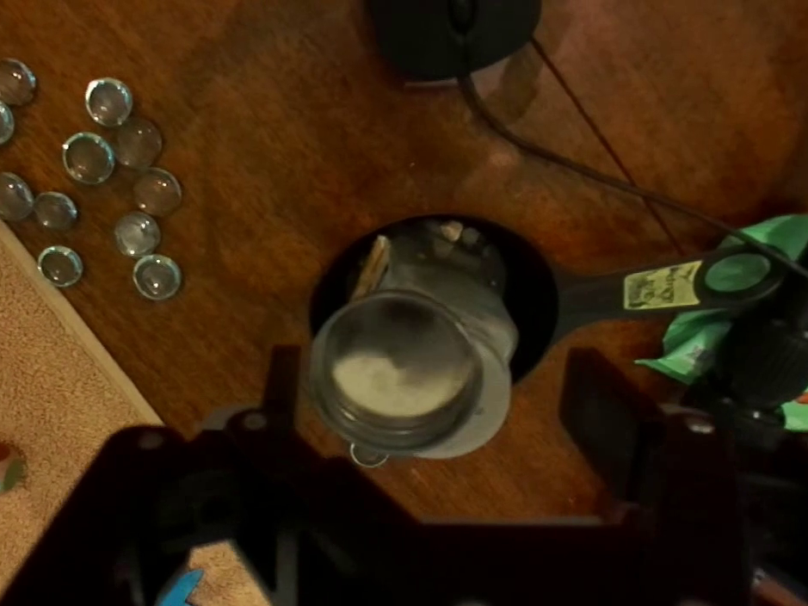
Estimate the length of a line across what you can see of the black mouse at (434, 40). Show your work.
Physical size ~ 5.3 cm
Edge pixels: (377, 40), (528, 40)
Size in the image = 528 - 377 = 151 px
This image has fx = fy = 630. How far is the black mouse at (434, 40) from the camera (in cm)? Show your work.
Distance from the camera = focal length * physical size / size in the image = 630 * 5.3 / 151 = 22.1 cm
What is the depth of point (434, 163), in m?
0.256
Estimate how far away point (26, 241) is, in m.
0.281
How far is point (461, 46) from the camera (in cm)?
22.2
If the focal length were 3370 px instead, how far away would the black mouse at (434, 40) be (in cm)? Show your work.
Distance from the camera = focal length * physical size / size in the image = 3370 * 5.3 / 151 = 118.3 cm
